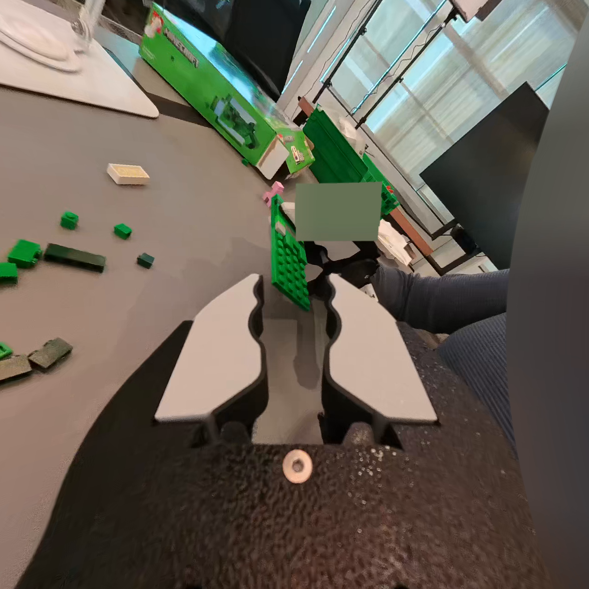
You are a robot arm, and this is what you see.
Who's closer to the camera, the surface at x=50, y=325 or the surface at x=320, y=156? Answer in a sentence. Comparing how far the surface at x=50, y=325 and the surface at x=320, y=156 are from the camera, the nearer is the surface at x=50, y=325.
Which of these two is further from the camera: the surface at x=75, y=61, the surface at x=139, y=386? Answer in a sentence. Measured from the camera, the farther of the surface at x=75, y=61 and the surface at x=139, y=386 is the surface at x=75, y=61.
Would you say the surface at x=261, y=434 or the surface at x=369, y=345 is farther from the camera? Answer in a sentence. Between the surface at x=369, y=345 and the surface at x=261, y=434, the one that lies farther from the camera is the surface at x=261, y=434.
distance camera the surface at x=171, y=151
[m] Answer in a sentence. The range from the camera to the surface at x=171, y=151 is 0.335 m.
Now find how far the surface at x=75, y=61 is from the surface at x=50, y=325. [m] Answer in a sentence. The surface at x=75, y=61 lies at a distance from the surface at x=50, y=325 of about 0.344 m.
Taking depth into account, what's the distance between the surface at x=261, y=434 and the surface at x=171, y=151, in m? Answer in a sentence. The distance from the surface at x=261, y=434 to the surface at x=171, y=151 is 0.365 m.
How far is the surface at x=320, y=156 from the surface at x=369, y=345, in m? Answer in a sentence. The distance of the surface at x=320, y=156 from the surface at x=369, y=345 is about 0.775 m.
